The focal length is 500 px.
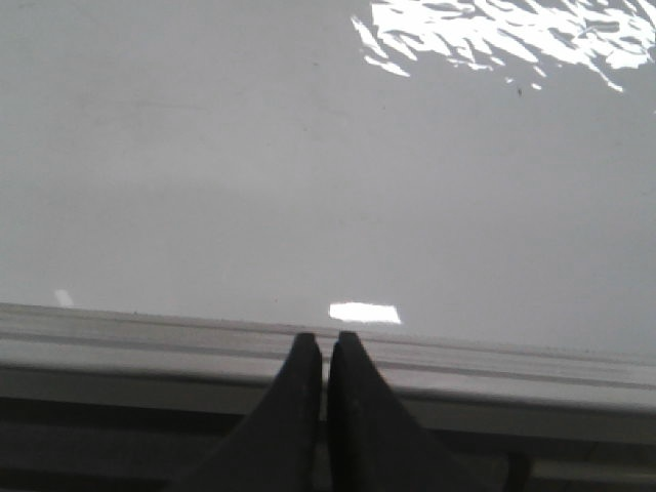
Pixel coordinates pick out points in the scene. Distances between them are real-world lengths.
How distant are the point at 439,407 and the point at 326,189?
0.280 feet

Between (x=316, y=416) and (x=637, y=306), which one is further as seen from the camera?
(x=637, y=306)

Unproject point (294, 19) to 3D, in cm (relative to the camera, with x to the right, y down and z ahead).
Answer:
(-1.2, -7.5, 18.5)

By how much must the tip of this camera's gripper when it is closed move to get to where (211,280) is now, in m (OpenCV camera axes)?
(-0.040, -0.014, 0.060)

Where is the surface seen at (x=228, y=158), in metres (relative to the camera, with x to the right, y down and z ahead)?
(-0.036, -0.024, 0.180)

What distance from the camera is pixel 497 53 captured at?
190 mm

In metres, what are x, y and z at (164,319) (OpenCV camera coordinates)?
(-0.056, 0.032, 0.172)

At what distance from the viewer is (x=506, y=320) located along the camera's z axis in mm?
182

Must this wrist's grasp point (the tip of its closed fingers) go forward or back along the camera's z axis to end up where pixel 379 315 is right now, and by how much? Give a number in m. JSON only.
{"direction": "forward", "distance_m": 0.063}

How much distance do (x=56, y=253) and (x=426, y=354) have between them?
0.132 metres

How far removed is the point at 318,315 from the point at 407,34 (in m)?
0.108

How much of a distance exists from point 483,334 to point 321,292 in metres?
0.060

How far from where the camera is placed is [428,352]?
0.179 m

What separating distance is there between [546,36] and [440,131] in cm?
5.5

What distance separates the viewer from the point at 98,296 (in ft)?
0.568

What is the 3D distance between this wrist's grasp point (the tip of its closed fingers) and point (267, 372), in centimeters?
5.4

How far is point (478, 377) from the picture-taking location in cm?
17.7

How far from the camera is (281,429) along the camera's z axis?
0.075 meters

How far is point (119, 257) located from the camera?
0.175m

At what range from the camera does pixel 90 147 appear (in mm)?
177

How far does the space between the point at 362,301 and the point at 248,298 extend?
4.0 cm

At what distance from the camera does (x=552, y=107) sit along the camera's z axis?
0.190 meters

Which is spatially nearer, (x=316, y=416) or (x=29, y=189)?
(x=316, y=416)

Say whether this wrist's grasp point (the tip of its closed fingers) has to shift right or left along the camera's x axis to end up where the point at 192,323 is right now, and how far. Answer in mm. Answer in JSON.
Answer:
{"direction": "left", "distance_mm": 46}

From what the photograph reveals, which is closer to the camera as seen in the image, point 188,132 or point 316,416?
point 316,416
